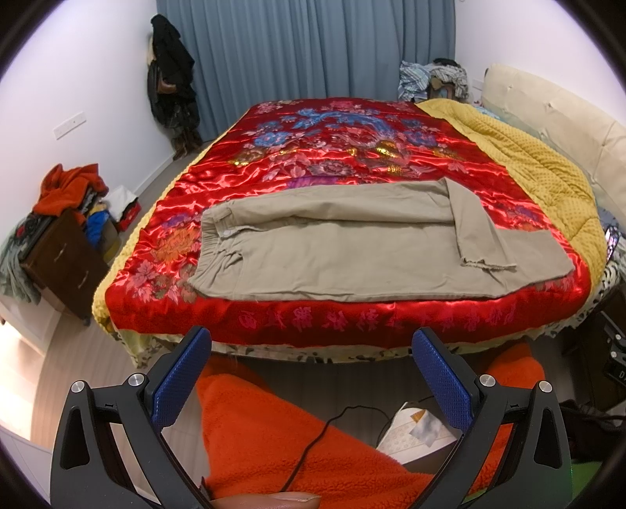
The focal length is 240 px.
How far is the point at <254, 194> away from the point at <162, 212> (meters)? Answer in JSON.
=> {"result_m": 0.288}
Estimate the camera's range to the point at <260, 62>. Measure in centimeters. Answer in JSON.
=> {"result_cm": 197.0}
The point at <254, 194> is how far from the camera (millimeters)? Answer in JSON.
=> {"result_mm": 603}
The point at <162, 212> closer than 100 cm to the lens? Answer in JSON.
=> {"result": true}
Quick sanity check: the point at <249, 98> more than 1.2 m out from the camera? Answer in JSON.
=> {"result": true}
